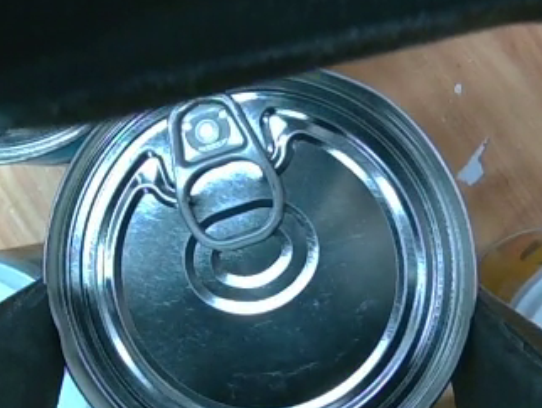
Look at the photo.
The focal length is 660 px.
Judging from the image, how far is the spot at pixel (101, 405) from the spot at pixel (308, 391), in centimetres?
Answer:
~4.0 centimetres
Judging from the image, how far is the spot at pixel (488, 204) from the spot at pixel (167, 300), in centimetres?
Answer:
~14.1 centimetres
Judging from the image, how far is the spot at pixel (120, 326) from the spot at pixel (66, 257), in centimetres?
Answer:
~1.7 centimetres
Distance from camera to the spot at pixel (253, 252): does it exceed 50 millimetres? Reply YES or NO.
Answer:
YES
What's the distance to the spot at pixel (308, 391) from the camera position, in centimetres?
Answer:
~12.6 centimetres
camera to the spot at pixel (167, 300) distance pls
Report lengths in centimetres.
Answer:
~12.8 centimetres
